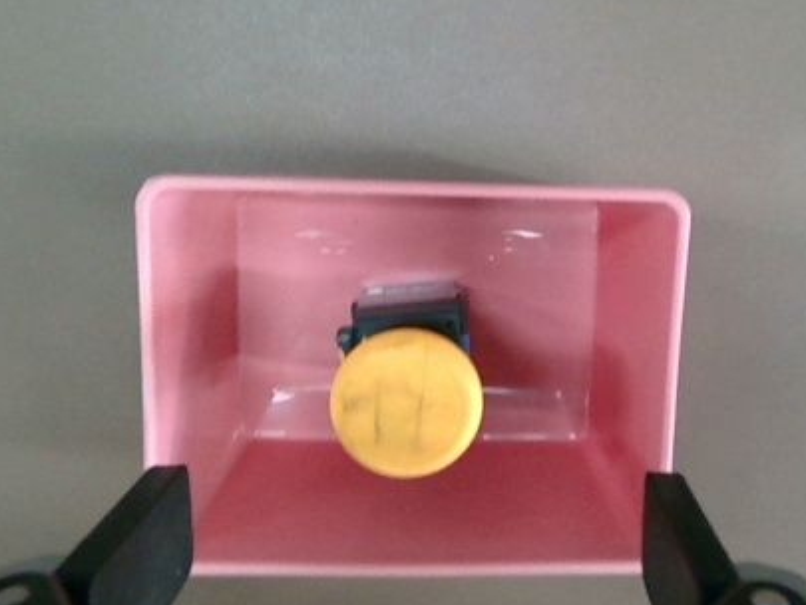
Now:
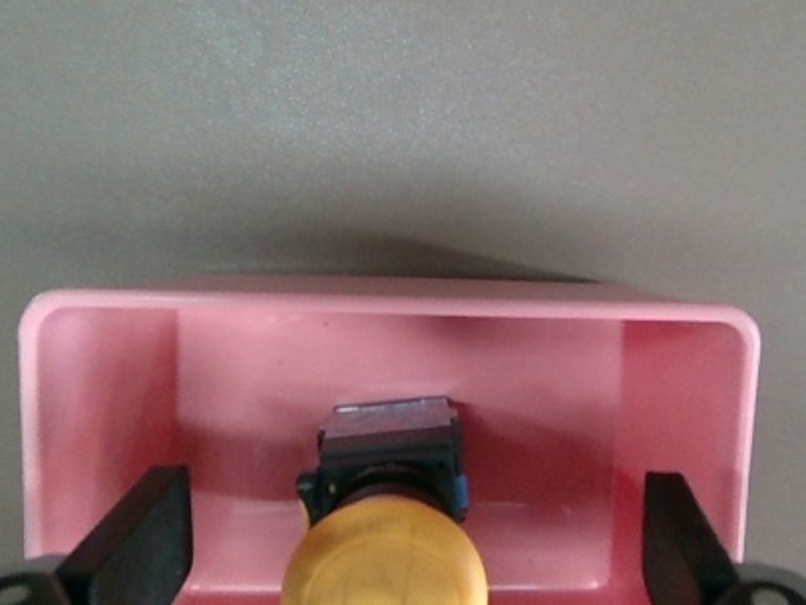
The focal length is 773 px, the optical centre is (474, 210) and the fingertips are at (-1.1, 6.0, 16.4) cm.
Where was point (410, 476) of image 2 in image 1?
[425, 325]
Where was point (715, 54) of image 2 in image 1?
out of view
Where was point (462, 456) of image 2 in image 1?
[466, 323]
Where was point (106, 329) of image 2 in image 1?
[192, 213]
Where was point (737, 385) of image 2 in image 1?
[674, 252]
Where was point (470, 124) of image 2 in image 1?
[473, 59]
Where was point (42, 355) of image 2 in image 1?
[153, 227]
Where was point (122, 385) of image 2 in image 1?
[202, 260]
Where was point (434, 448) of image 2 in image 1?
[444, 312]
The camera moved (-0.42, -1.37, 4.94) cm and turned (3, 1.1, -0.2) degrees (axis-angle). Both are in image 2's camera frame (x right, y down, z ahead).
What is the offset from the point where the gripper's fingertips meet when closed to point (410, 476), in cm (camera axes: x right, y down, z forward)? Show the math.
Same point in image 1: (425, 325)
Lens distortion: small
Corrected for the turn = (425, 325) rotated by (-3, -1.1, 0.2) degrees = (409, 367)
Parallax in y = 367 - 476 = -109 px
Pixels from centre = 367 - 210 = 157 px
Depth = (focal length × move down - pixels from centre × move ahead) / parallax = (773 × (-1.37) - 157 × 4.94) / (-109) = (-1059.01 - 775.58) / (-109) = -1834.59 / (-109) = 16.8 cm
Right of the camera = (x - centre x) × depth / focal length = (410 - 474) × 16.8 / 773 = -1.4 cm
Down from the camera = (y - centre y) × depth / focal length = (476 - 210) × 16.8 / 773 = 5.8 cm
From the fingertips = (right, down, depth) - fingertips = (-1.4, 5.8, 16.8) - (-1.1, 6.0, 16.4) = (-0.3, -0.2, 0.4) cm
Would the fingertips close on that exact spot? maybe
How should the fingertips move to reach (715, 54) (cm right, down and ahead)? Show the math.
Same point in image 1: out of view, so can't triangulate
Depth by eye ≈ 22.1 cm
Right of the camera = (x - centre x) × depth / focal length = (715 - 474) × 22.1 / 773 = 6.9 cm
Down from the camera = (y - centre y) × depth / focal length = (54 - 210) × 22.1 / 773 = -4.5 cm
From the fingertips = (right, down, depth) - fingertips = (6.9, -4.5, 22.1) - (-1.1, 6.0, 16.4) = (8.0, -10.5, 5.7) cm
Would the fingertips close on that exact spot? no
